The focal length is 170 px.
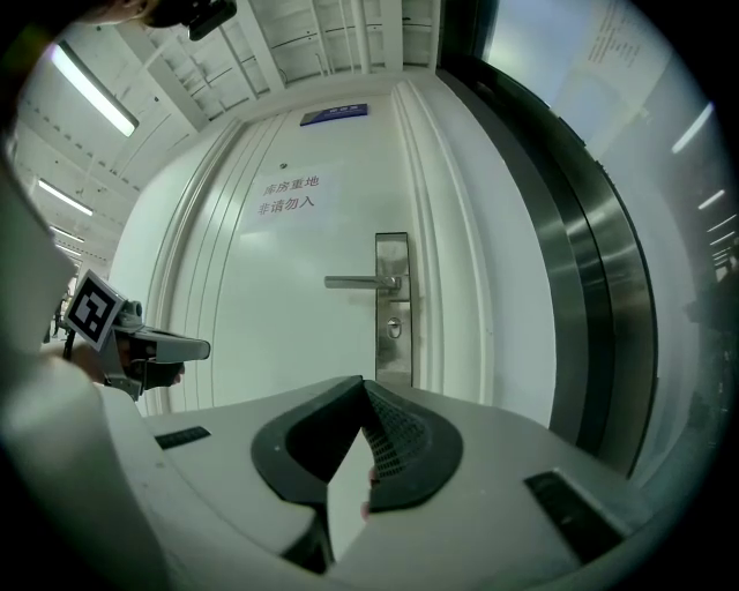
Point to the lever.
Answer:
(360, 282)

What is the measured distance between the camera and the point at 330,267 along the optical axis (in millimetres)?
376

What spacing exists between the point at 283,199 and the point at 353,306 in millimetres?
382

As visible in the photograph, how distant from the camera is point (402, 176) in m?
0.418

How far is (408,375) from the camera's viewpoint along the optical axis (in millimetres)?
302

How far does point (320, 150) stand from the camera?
47.9cm

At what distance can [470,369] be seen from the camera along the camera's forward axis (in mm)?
253

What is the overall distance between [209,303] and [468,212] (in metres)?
0.687

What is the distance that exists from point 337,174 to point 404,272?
353 mm

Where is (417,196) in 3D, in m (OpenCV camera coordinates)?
(0.110, -0.221, 0.361)

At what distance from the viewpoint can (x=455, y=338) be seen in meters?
0.275

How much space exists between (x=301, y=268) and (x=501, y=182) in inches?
22.23

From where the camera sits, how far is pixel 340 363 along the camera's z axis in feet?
1.072

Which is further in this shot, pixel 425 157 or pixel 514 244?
pixel 425 157

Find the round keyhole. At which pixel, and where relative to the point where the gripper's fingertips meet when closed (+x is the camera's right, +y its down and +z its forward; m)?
(394, 329), offset (0.055, 0.016, 0.218)

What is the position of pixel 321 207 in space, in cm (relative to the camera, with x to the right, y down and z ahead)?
(-12.3, -22.4, 41.7)

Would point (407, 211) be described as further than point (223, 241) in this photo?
No

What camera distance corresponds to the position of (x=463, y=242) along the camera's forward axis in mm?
302

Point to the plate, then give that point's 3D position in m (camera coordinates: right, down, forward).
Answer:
(392,305), at (0.044, 0.024, 0.335)

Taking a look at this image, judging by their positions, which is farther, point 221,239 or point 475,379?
point 221,239
